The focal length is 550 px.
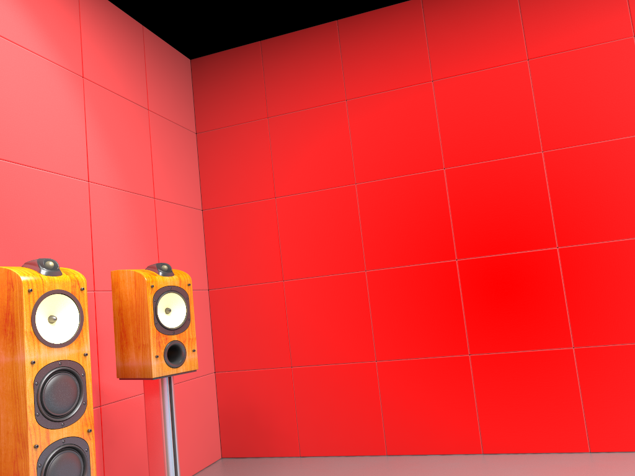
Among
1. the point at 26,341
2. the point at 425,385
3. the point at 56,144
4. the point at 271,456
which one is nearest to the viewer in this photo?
the point at 26,341

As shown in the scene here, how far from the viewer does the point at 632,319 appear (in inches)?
104

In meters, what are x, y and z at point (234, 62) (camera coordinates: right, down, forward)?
(-0.53, -1.10, 3.46)

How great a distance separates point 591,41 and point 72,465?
9.62 ft

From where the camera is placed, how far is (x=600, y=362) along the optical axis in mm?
2668

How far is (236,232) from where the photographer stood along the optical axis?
3.36 m

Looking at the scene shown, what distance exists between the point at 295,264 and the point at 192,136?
1.06m

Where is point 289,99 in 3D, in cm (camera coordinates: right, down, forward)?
(-17, -84, 332)

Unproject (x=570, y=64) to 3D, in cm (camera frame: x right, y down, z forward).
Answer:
(130, -89, 283)

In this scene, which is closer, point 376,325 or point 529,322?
point 529,322

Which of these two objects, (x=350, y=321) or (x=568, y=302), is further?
(x=350, y=321)

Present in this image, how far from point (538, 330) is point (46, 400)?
7.38ft

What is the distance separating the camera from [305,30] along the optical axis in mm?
3324

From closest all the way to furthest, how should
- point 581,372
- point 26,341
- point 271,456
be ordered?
1. point 26,341
2. point 581,372
3. point 271,456

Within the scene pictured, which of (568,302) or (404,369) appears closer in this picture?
(568,302)

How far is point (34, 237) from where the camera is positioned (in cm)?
217

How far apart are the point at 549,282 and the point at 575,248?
0.21 meters

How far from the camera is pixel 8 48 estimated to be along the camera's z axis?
217cm

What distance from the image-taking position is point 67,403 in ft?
4.99

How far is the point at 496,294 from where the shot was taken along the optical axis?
9.34 feet

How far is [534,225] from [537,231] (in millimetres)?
36

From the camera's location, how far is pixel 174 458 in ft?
6.58

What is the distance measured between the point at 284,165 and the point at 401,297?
41.2 inches
